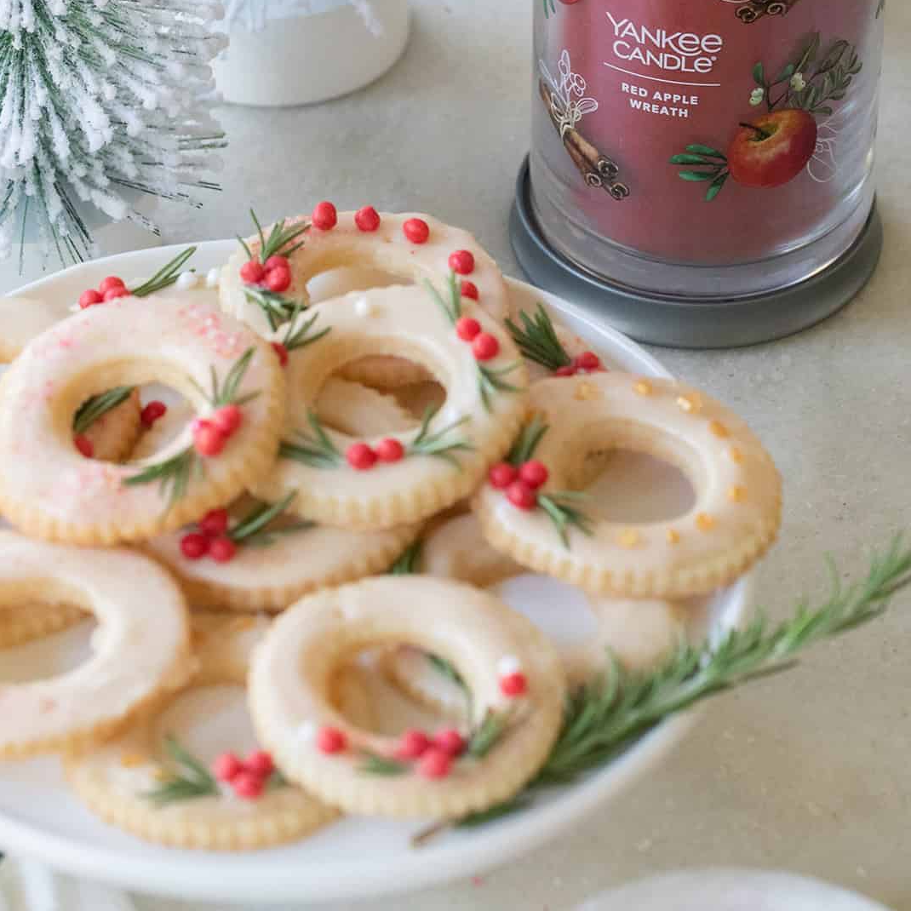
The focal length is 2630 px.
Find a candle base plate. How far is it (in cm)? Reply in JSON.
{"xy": [690, 311], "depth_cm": 71.9}
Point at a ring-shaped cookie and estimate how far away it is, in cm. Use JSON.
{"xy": [380, 759], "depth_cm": 53.3}
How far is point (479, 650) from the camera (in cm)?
55.0
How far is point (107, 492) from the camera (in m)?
0.564
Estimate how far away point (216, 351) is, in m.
0.588
